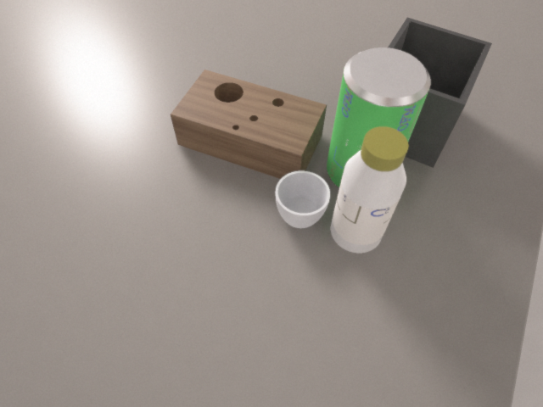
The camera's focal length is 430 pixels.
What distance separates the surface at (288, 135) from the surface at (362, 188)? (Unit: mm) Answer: 113
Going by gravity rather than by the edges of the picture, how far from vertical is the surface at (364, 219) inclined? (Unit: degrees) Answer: 0
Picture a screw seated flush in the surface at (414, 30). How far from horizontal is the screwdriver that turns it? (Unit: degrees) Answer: 0
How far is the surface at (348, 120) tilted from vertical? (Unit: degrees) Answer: 0
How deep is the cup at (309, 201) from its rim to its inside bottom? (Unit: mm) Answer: 30
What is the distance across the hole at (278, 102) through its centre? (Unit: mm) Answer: 12
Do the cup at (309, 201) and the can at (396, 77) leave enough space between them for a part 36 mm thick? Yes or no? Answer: no
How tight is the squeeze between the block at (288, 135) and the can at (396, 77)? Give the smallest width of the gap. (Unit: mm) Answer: 16
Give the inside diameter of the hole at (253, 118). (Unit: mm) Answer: 8
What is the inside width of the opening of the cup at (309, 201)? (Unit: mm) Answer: 43
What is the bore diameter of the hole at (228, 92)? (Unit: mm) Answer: 29
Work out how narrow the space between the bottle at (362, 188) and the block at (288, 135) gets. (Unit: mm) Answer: 48
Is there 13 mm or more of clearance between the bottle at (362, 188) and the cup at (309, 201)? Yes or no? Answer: no
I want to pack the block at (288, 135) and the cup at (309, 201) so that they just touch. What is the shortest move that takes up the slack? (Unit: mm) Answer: 9
